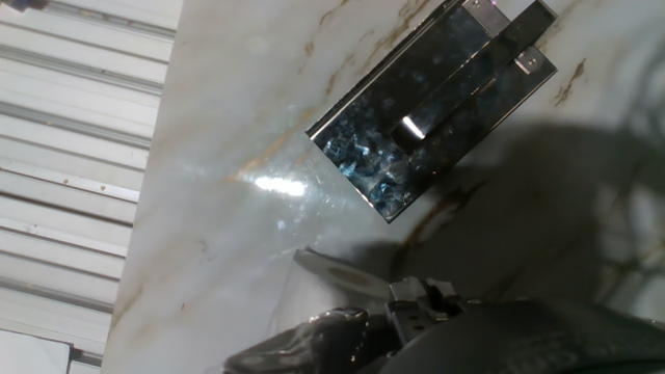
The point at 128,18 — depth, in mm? Around 386 millimeters
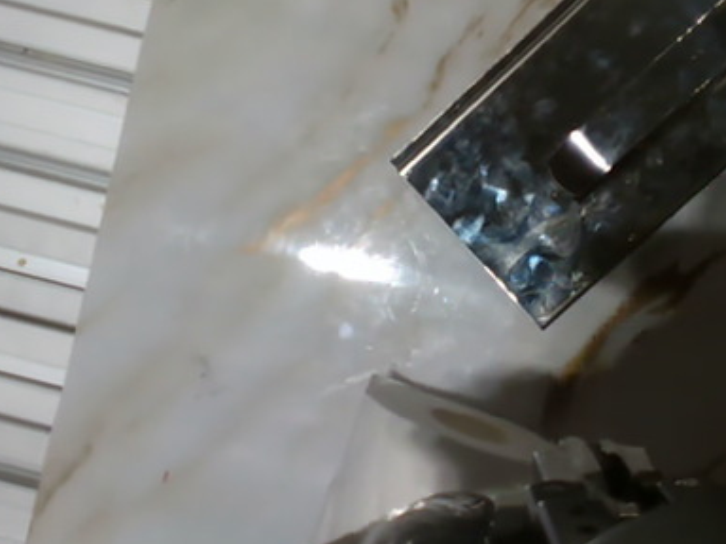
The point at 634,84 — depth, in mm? Around 289 millimeters
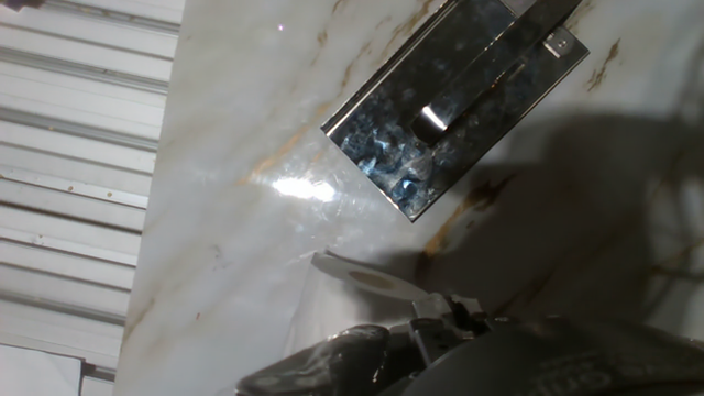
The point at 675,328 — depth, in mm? Around 383 millimeters
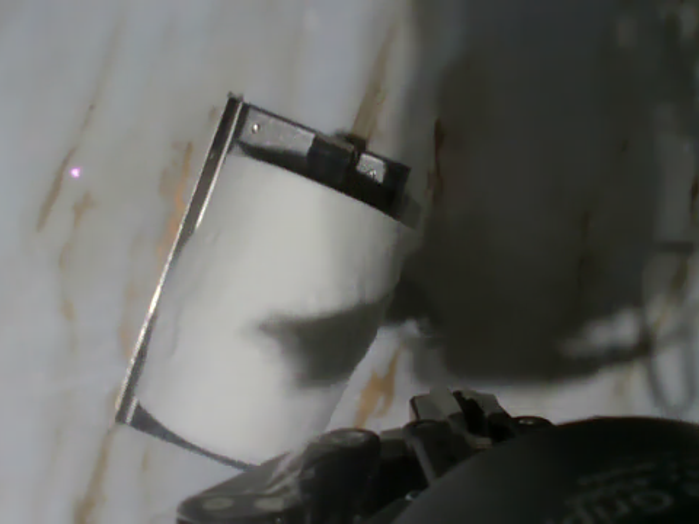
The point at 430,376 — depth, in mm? Around 365 millimeters
